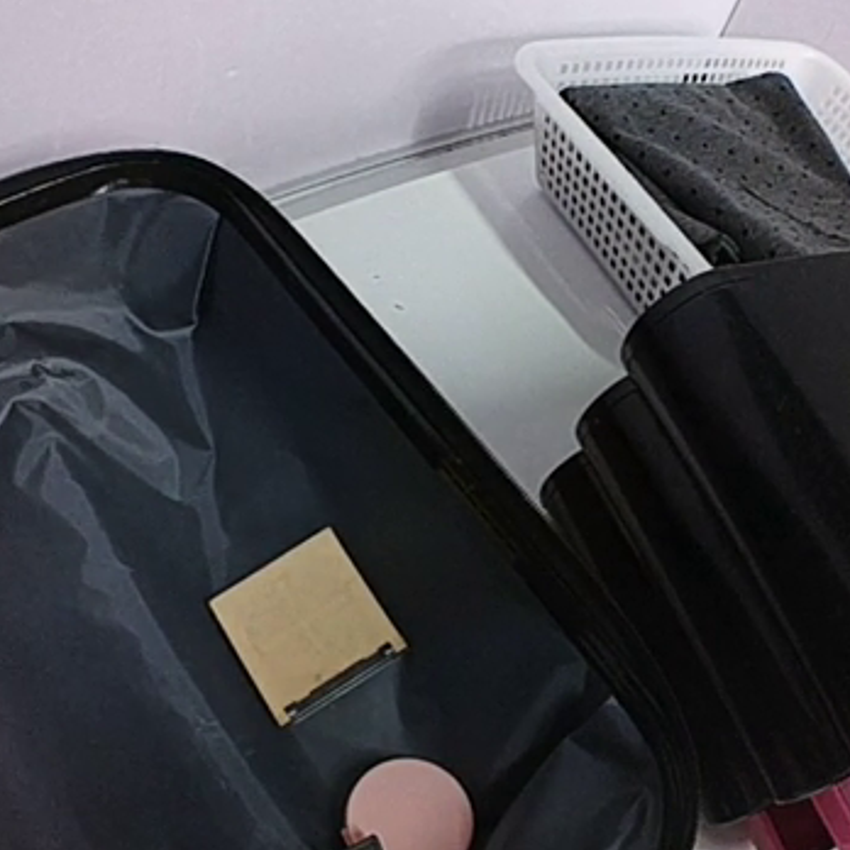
The horizontal direction the tan square card must move in the image to reach the small black cabinet at (839,531) is right.
If the small pink disc were picked up and set down at the small black cabinet at (839,531), it would have traveled across the image to the right.
Toward the small pink disc, the small black cabinet at (839,531) must move in the image in this vertical direction: down.
